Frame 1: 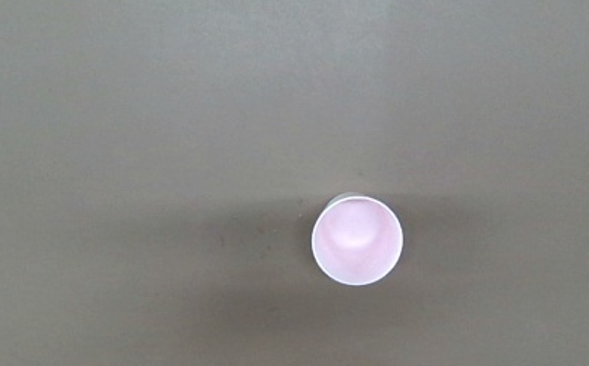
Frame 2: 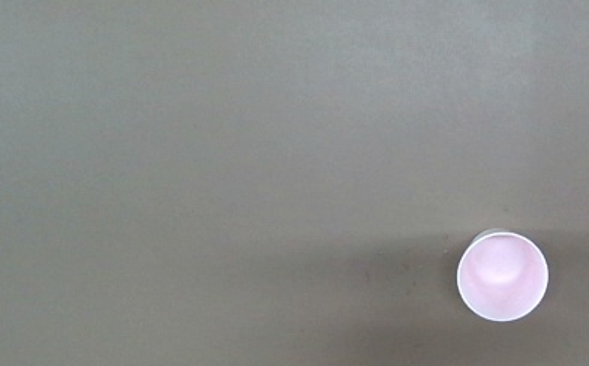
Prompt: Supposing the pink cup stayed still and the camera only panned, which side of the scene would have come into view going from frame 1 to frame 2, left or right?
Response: left

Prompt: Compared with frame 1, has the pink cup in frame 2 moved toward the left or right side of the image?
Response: right

